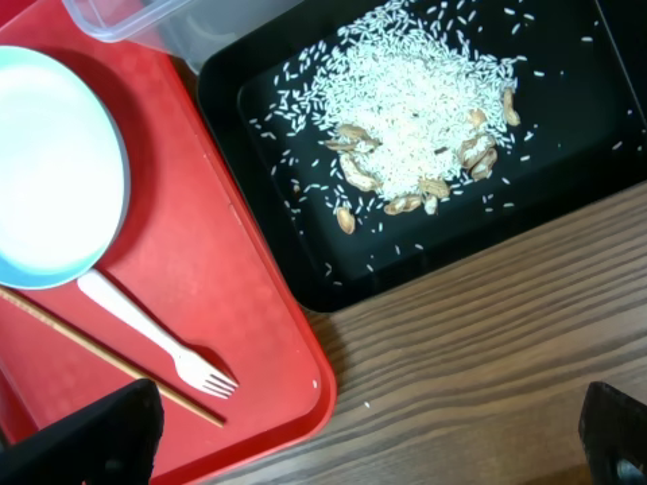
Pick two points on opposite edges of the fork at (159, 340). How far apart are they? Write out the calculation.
True span ≈ 15.5 cm
Endpoints: (80, 277), (229, 396)
Span in pixels = √((229 - 80)² + (396 - 277)²) = 191 px
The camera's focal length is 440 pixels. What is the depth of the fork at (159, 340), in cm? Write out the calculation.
Distance from the camera = focal length · true span / span in pixels = 440 · 15.5 / 191 = 35.7 cm
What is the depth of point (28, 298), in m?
0.374
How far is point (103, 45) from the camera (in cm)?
32.8
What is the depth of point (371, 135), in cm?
30.5
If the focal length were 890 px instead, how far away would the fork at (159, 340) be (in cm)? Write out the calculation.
Distance from the camera = focal length · true span / span in pixels = 890 · 15.5 / 191 = 72.2 cm
